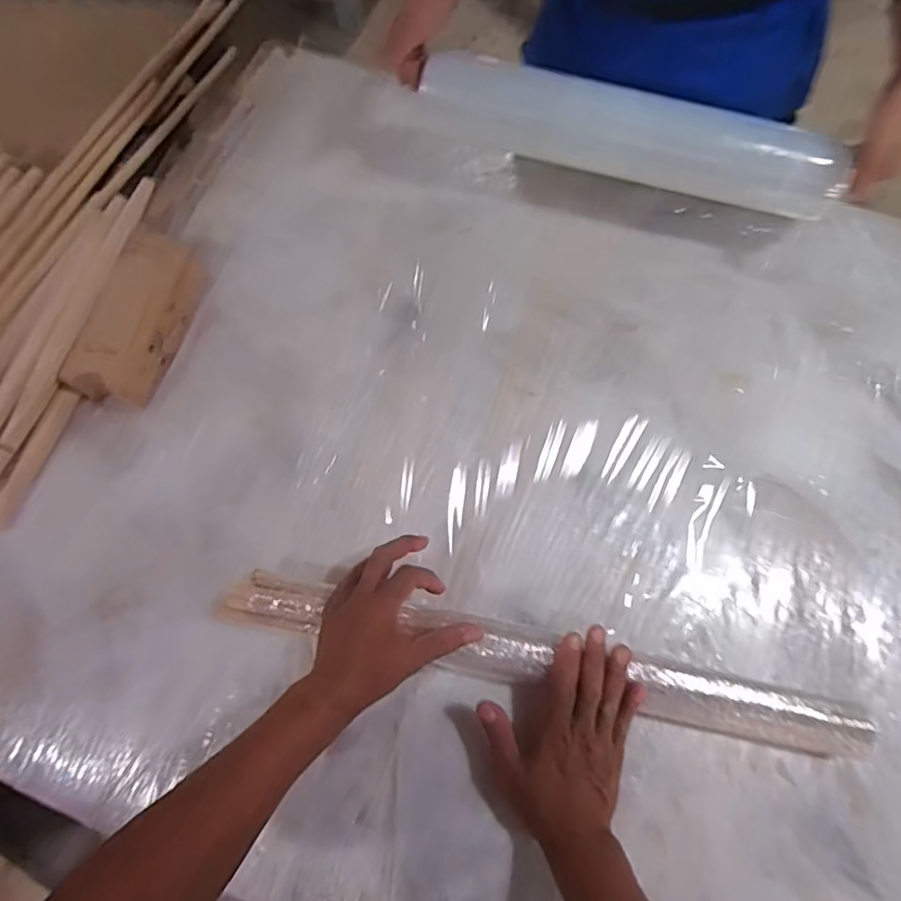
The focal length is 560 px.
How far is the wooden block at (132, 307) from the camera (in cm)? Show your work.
Edges: (180, 241), (96, 400)
True size ~ 21.5 cm
Size in pixels = sqrt((180 - 96)**2 + (400 - 241)**2) = 180 px
Depth = focal length * true size / size in pixels = 560 * 21.5 / 180 = 66.9 cm
